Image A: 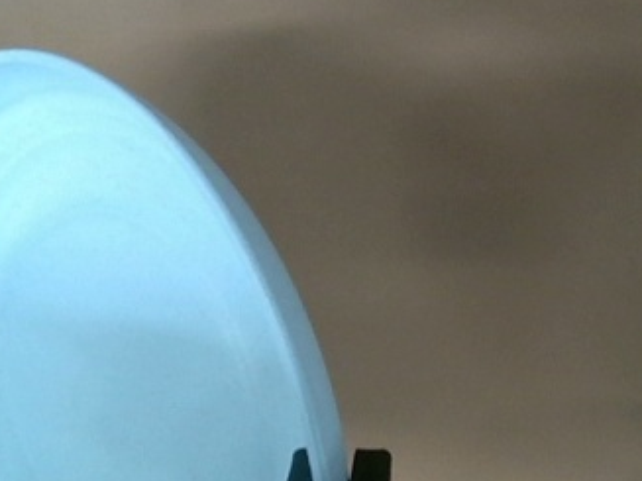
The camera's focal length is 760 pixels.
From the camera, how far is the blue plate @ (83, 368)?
I'd say 22.7 centimetres.
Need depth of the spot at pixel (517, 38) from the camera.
Roughly 29.8 centimetres.
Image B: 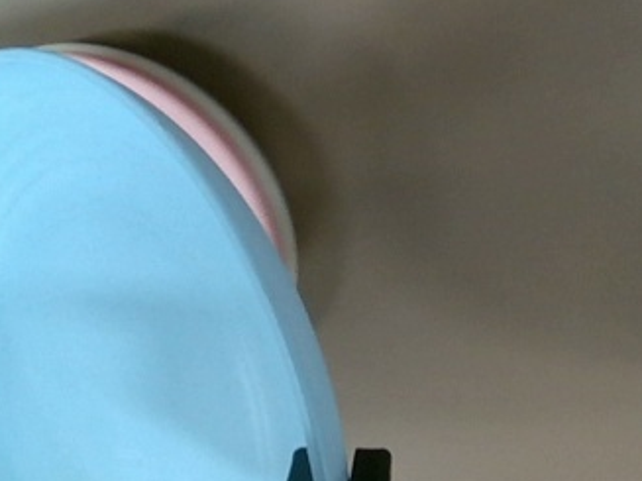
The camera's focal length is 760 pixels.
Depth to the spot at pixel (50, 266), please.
The camera is 22.3 centimetres from the spot at pixel (50, 266).
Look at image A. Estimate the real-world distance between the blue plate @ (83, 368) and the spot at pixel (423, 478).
They're about 23.4 centimetres apart.
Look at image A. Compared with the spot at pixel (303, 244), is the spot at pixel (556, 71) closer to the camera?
Yes
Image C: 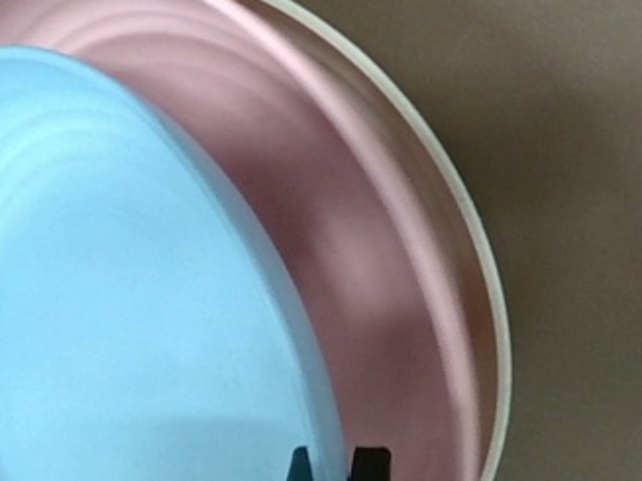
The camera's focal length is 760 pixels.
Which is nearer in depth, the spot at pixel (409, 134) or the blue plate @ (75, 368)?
The spot at pixel (409, 134), by the look of it.
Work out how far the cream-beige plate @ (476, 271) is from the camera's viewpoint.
18.7 centimetres or so.
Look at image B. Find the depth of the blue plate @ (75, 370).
Roughly 23.2 centimetres.
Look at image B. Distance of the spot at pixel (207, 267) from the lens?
Estimated at 19.4 centimetres.
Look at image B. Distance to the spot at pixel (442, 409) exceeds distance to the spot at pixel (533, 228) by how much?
Estimated 7.3 centimetres.
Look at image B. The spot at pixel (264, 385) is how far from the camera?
Roughly 19.4 centimetres.
